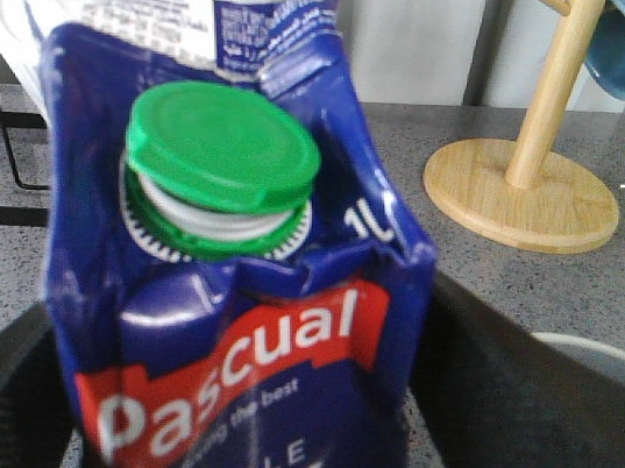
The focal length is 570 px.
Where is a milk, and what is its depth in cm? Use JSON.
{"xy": [228, 263], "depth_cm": 7.7}
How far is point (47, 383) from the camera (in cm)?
8.6
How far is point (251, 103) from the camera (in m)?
0.10
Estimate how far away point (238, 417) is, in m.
0.09
